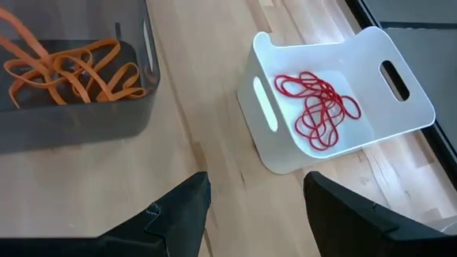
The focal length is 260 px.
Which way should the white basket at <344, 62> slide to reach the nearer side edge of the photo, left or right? right
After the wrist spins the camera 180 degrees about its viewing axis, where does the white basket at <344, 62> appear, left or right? left
